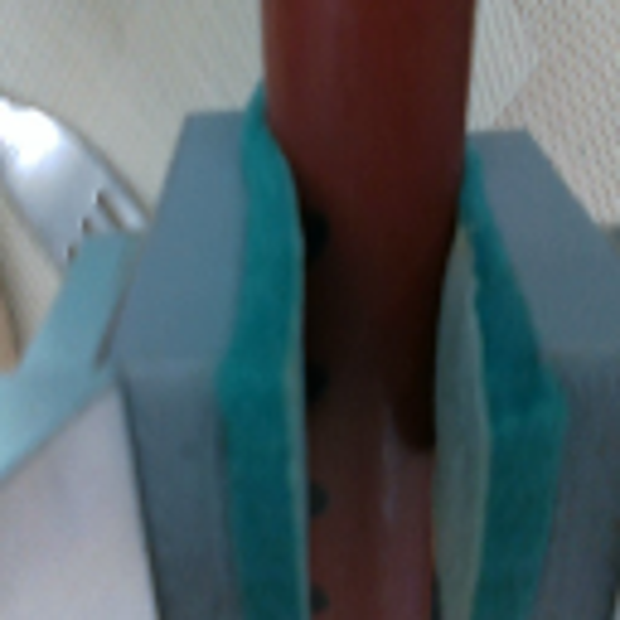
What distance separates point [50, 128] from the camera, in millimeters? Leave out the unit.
161

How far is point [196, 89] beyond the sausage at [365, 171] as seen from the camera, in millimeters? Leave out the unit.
90

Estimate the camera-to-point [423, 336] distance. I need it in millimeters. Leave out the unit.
78

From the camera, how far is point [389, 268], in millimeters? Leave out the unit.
73

